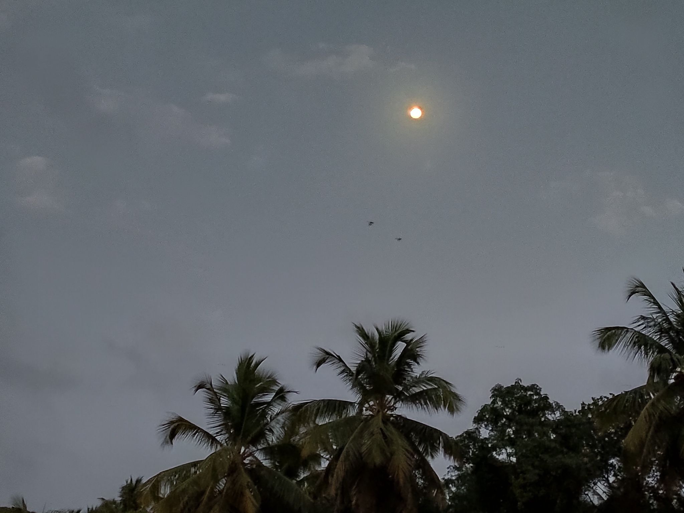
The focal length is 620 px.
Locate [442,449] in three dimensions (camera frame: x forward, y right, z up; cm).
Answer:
(1998, 323, -621)

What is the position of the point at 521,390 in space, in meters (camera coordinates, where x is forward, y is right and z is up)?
(25.67, 7.42, -5.52)

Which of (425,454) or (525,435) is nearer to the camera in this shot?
(425,454)

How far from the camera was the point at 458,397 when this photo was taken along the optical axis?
20000 mm

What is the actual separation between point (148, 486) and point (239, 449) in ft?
10.2

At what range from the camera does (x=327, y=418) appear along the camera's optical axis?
20.7 m

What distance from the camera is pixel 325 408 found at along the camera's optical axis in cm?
2066

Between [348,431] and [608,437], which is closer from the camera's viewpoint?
[348,431]

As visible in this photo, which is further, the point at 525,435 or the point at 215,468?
the point at 525,435

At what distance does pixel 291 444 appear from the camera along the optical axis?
2169 cm

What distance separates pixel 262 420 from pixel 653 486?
47.8ft

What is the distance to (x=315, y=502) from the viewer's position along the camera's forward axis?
24.0m

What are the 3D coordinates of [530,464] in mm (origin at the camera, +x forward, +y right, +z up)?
(23109, 6991, -7723)

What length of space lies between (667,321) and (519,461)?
26.1ft

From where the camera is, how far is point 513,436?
2458 cm

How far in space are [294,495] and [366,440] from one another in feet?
11.0

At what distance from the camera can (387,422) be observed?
20.1m

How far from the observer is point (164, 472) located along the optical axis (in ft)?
66.9

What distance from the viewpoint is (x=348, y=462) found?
1853cm

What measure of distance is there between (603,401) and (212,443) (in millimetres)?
16276

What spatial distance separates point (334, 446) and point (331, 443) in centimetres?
59
